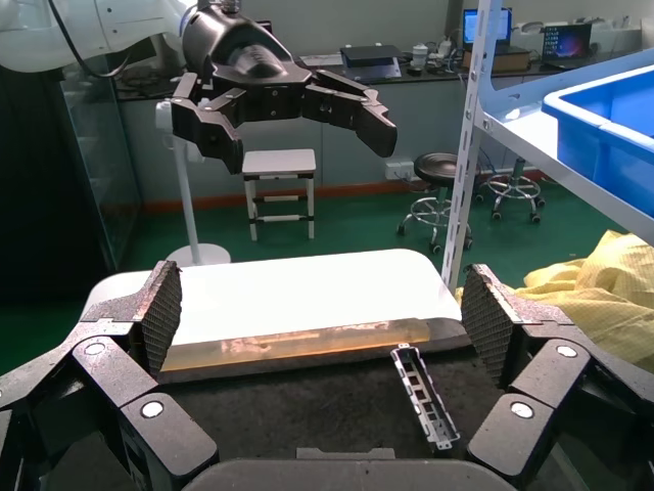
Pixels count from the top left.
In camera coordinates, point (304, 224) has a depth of 2.52 m.
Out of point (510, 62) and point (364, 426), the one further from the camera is point (510, 62).
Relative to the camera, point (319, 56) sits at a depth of 2.76 m.
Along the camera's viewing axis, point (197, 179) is 2.58 m out.
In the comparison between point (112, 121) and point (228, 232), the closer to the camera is point (112, 121).
